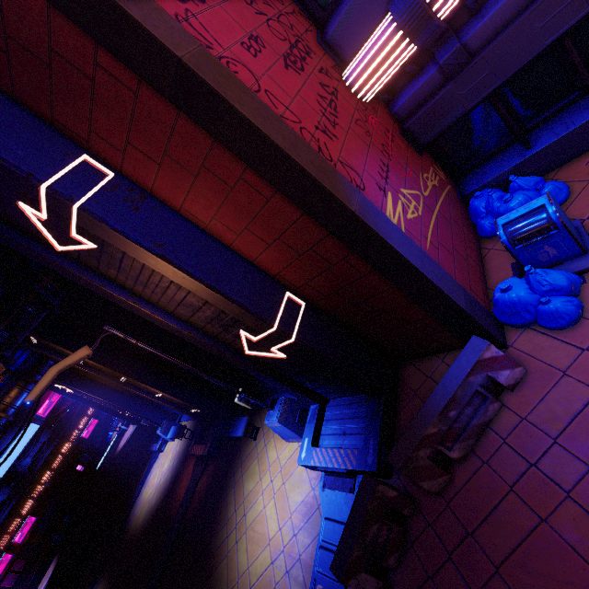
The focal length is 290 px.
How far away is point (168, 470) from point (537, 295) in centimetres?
1777

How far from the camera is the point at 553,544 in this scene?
11.5ft

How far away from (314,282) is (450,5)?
4891mm

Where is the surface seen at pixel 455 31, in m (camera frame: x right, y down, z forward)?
(2.99, -4.89, 5.48)

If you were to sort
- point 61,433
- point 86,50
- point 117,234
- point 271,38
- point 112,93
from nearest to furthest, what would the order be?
point 86,50
point 112,93
point 117,234
point 271,38
point 61,433

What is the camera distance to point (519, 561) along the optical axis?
3652 millimetres

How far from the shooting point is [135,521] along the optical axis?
15422mm

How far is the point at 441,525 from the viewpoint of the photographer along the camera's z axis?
14.8ft

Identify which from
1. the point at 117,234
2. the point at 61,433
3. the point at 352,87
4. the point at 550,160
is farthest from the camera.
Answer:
the point at 61,433

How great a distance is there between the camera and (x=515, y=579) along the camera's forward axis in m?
3.60

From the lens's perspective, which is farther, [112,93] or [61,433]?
[61,433]

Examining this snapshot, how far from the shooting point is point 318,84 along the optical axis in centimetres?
502

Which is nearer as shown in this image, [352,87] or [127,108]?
[127,108]

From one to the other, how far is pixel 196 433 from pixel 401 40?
51.2 ft

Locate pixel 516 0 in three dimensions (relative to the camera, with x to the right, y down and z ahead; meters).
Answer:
(3.69, -4.89, 4.89)

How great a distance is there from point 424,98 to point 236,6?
409 centimetres

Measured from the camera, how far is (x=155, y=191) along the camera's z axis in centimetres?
473

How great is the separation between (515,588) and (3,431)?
57.4 ft

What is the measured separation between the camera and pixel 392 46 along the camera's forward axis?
511 centimetres

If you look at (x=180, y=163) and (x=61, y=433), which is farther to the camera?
(x=61, y=433)

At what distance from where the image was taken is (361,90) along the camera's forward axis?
574 cm

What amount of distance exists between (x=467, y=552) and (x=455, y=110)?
25.1ft

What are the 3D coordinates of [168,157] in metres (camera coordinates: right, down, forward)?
(-1.78, -1.93, 4.16)
